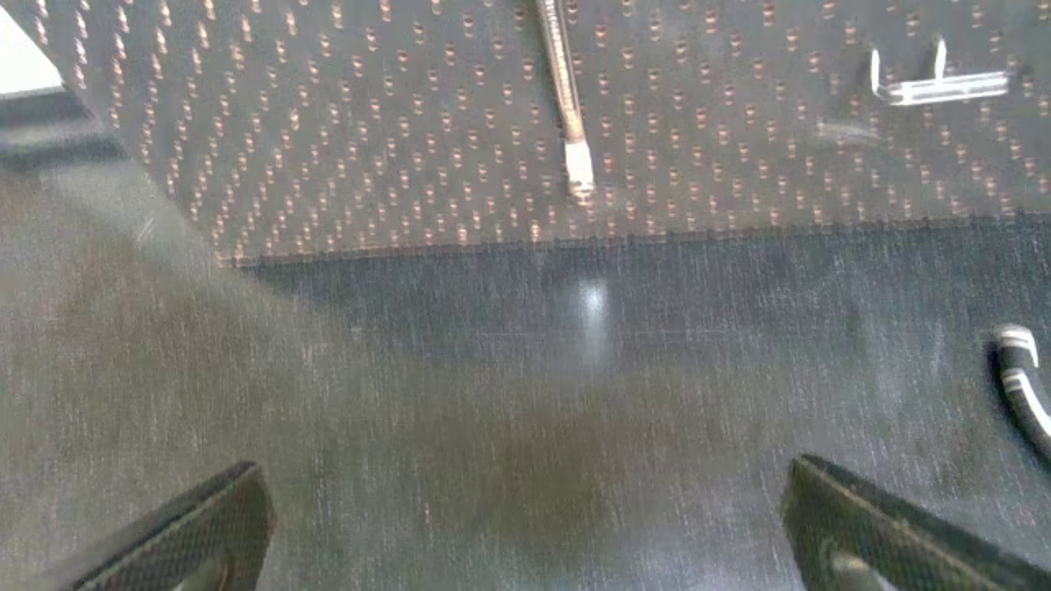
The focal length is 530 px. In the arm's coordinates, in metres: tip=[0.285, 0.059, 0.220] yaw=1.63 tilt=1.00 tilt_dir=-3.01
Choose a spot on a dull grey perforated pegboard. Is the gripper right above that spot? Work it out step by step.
Dull grey perforated pegboard: at (340, 123)
Going straight down, the gripper lands at: (579, 569)
Error right in the image ≈ -0.130 m
Error up in the image ≈ 0.223 m
Image right, in the arm's axes = (cos(yaw), sin(yaw)) = (cos(1.63), sin(1.63)) = (-0.059, 0.998)
Image up, in the arm's axes = (-sin(yaw), cos(yaw)) = (-0.998, -0.059)
Move = error right * image right + error up * image up = -0.130 * (-0.059, 0.998) + 0.223 * (-0.998, -0.059) = (-0.215, -0.143) m
Target = tip + move = (0.285, 0.059) + (-0.215, -0.143) = (0.070, -0.084) m
Distance to move = sqrt((-0.215)^2 + (-0.143)^2) = 0.258 m
Lined up (within 0.02 m)? 0.258 >= 0.02, so no
